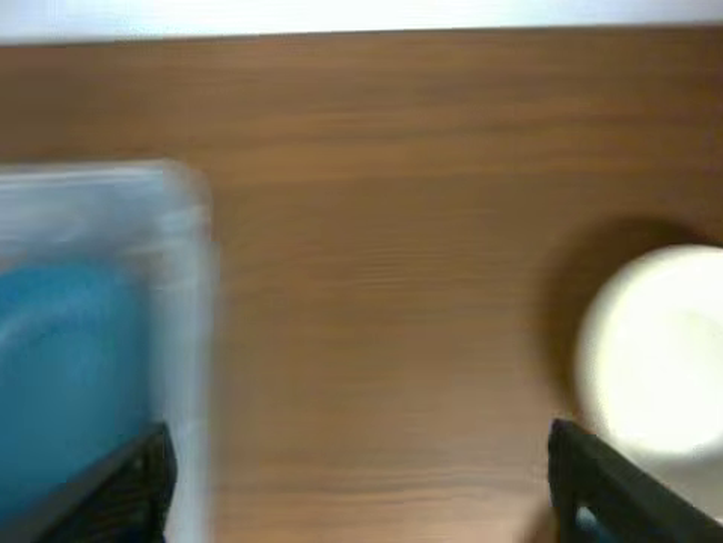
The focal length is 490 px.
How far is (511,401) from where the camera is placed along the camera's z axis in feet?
1.328

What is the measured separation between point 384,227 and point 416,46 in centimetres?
18.1

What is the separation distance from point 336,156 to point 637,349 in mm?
307

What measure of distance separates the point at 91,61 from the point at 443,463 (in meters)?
0.474

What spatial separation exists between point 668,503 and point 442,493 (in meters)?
0.360

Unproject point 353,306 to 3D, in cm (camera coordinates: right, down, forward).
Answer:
(-0.7, 3.0, 41.3)

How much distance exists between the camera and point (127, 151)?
42.9cm

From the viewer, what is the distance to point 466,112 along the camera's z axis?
451 millimetres

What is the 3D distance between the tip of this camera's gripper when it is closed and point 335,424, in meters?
0.314

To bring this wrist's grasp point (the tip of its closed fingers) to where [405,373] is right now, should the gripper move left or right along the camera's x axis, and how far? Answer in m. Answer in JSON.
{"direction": "right", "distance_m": 0.039}

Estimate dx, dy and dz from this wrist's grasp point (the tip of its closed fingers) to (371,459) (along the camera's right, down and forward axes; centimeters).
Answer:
(1.0, 11.6, 29.7)

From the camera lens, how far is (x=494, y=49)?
0.465 metres

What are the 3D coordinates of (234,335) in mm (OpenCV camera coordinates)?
(-106, 53, 404)

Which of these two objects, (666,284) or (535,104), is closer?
(666,284)

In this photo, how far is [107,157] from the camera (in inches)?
16.85

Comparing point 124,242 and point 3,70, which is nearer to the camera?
point 124,242

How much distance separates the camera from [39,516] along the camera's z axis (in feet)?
0.196

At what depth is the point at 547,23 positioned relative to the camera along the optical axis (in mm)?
470

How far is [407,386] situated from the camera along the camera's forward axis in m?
0.403

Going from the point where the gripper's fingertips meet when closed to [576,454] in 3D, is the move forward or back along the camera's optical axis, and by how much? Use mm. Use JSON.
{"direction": "back", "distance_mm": 18}

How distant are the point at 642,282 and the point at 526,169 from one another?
0.446 feet

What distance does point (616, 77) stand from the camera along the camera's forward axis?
466 mm

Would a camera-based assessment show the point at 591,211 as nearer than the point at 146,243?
No

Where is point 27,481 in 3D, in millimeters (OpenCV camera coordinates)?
(-248, 157, 355)

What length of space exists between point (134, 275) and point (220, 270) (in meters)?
0.071
